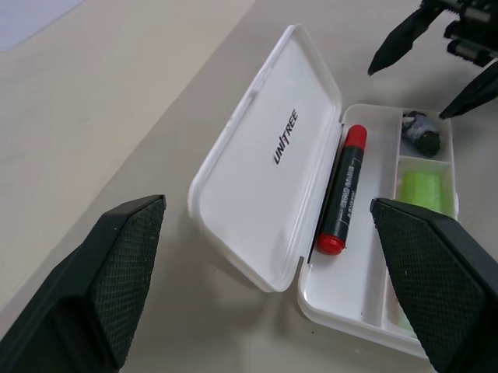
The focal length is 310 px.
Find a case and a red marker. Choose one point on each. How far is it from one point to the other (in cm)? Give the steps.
Case: at (257, 219), depth ~ 17.1 cm
Red marker: at (332, 233), depth ~ 20.3 cm
Difference across the image ~ 5.2 cm
Depth difference = 20.3 - 17.1 = 3.2 cm
Distance = sqrt(difference across the image**2 + depth difference**2) = sqrt(5.2**2 + 3.2**2) = 6.1 cm
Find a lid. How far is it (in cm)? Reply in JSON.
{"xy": [258, 162], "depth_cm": 18.0}
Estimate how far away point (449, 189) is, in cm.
21.5
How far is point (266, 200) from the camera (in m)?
0.182
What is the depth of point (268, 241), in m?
0.176
